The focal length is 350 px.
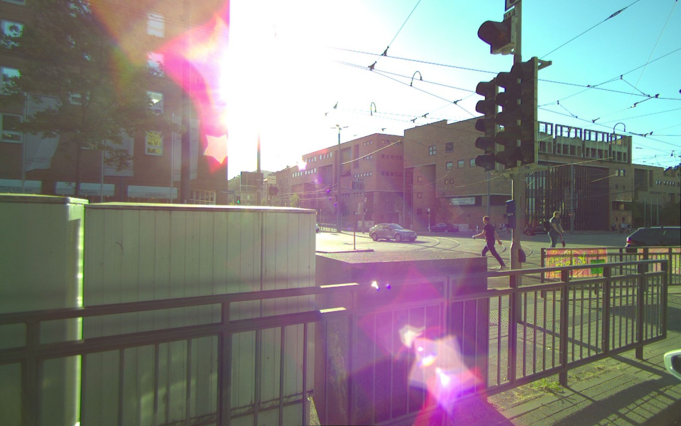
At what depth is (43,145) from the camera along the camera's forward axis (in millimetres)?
18404

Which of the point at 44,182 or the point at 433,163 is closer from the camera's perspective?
the point at 44,182

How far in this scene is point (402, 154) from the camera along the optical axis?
77.6 m

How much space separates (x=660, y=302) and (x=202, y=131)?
27.4m

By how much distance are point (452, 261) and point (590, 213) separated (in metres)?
69.9

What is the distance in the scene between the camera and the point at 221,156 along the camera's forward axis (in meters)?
27.5

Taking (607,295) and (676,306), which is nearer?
(676,306)

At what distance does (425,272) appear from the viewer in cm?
1032

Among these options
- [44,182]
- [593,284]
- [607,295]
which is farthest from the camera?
[44,182]

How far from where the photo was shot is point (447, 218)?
6823cm

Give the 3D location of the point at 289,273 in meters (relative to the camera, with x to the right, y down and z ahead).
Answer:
(-1.52, 1.56, 9.87)

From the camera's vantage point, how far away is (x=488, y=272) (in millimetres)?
10437

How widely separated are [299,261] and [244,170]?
72.1ft

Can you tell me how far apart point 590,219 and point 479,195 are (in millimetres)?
23699

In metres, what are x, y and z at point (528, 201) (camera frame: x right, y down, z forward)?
(34.55, -2.58, 64.97)

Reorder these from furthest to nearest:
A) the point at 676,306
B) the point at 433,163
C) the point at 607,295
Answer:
1. the point at 433,163
2. the point at 607,295
3. the point at 676,306

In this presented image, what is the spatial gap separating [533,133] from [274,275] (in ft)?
23.3

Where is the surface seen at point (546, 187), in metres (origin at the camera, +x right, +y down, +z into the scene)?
(37.70, -5.04, 64.84)

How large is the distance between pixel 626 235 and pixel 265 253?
16051mm

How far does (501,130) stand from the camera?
4.91m

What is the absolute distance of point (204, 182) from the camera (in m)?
26.9

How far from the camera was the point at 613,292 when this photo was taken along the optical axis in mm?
7425

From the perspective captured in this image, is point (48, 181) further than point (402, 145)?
No
